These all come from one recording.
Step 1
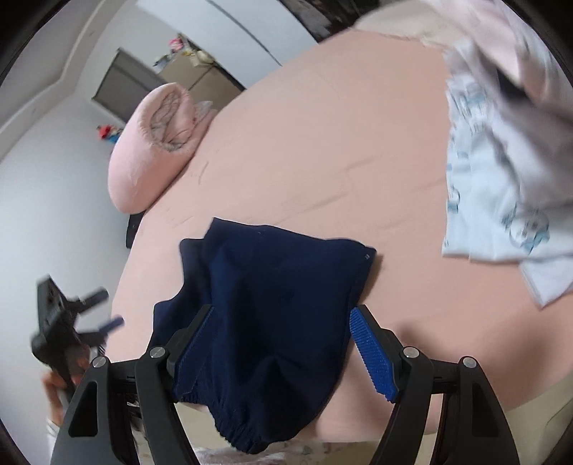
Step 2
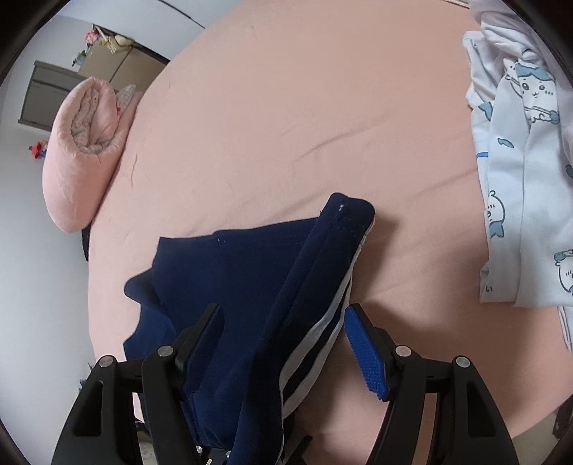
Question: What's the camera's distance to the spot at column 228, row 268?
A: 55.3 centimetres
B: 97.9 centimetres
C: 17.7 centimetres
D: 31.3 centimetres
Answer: C

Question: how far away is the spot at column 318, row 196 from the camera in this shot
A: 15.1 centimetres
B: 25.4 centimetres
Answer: A

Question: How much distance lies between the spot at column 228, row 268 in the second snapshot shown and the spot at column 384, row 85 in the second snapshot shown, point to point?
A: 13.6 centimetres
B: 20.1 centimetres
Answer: B

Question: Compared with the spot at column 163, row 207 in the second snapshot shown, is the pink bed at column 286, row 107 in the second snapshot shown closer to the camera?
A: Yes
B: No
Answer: A

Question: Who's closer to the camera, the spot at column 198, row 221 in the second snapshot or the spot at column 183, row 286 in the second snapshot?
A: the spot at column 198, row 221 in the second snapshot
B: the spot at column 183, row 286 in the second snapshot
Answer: B

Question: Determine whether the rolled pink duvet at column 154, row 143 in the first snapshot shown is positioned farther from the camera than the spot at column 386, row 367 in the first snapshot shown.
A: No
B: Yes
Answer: B

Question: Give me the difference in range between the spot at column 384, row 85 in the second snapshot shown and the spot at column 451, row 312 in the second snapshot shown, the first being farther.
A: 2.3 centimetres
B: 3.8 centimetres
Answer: B

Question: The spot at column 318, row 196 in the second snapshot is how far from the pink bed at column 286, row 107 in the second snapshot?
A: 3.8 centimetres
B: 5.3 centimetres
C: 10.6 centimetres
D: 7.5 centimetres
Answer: C

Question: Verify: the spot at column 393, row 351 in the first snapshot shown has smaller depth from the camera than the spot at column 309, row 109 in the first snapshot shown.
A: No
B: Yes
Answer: B

